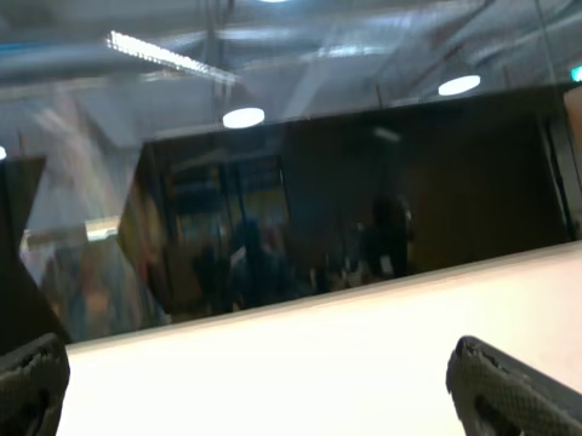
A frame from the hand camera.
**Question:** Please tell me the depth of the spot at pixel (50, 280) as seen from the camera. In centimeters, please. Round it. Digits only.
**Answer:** 82

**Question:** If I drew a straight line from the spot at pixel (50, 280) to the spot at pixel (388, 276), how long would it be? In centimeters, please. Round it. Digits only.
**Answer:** 78

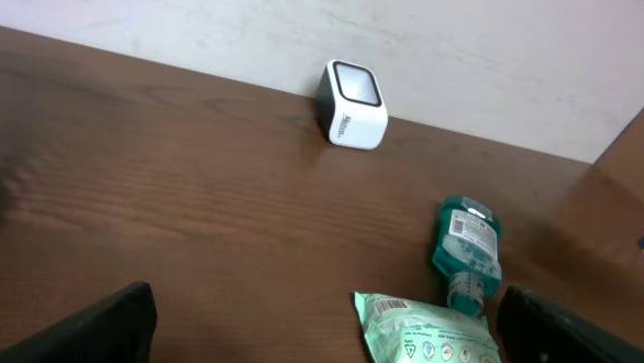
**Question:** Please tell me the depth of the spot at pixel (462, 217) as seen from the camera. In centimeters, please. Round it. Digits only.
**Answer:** 41

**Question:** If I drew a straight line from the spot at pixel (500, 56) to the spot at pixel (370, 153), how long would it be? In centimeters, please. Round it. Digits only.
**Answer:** 35

